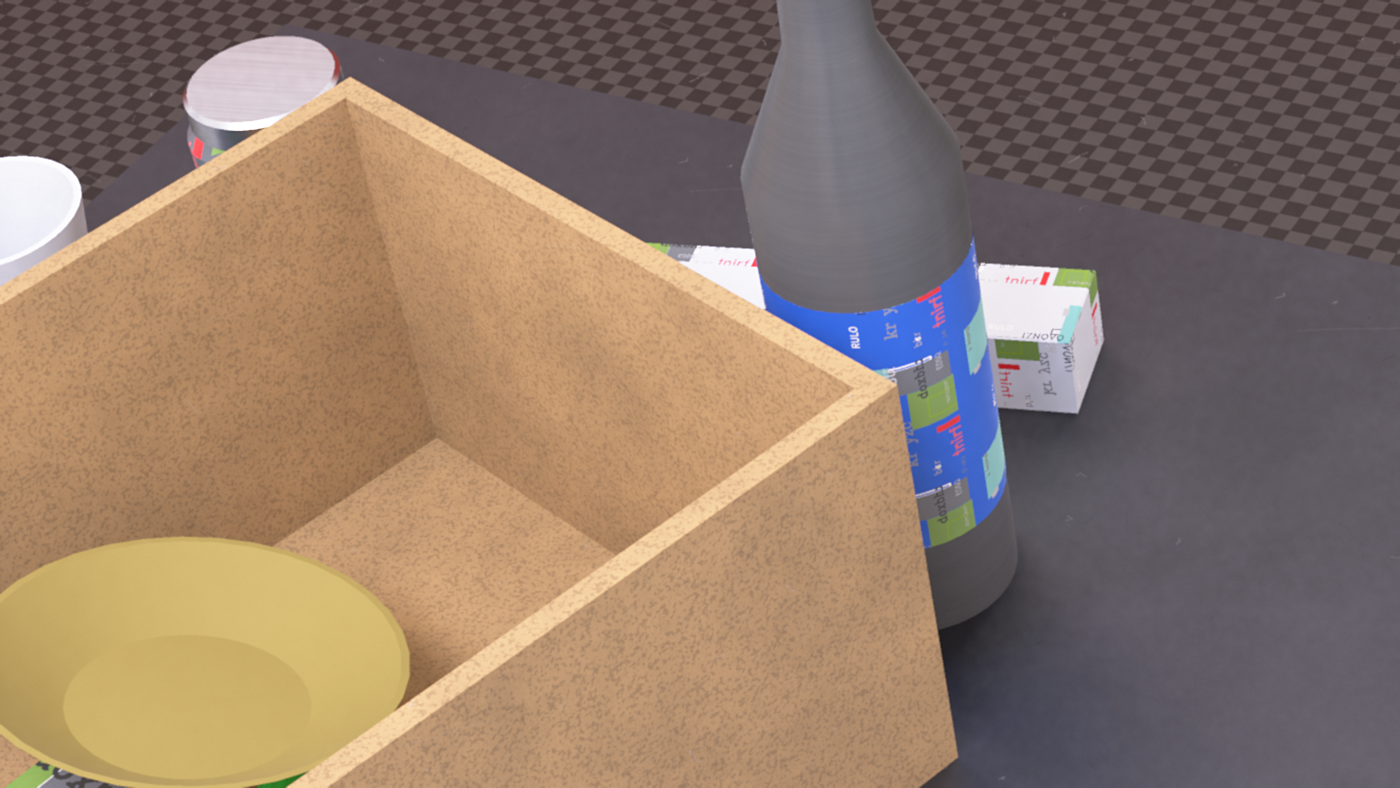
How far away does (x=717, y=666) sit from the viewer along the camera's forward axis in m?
1.154

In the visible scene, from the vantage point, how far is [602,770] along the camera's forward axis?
113.6 cm

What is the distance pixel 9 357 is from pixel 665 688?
297mm

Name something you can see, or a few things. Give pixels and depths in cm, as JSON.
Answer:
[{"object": "plate", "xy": [193, 663], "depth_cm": 128.2}]

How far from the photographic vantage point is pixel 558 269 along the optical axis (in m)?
1.280

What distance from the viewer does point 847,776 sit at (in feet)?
4.015

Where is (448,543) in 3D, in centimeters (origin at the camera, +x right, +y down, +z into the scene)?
(-9.8, 5.8, 139.3)

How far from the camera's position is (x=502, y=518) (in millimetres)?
1400

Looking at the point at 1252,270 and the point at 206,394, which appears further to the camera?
the point at 1252,270

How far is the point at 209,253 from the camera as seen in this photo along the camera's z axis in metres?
1.329

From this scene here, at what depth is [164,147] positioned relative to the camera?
1.650 m

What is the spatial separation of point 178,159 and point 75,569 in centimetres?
38.6

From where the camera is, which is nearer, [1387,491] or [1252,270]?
[1387,491]

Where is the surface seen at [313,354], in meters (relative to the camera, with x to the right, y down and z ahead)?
(-0.149, -0.015, 1.383)

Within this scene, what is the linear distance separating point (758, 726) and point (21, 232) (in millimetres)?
491

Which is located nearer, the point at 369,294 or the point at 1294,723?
the point at 1294,723

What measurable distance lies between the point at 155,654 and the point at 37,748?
9.1cm

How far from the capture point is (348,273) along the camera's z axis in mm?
1379
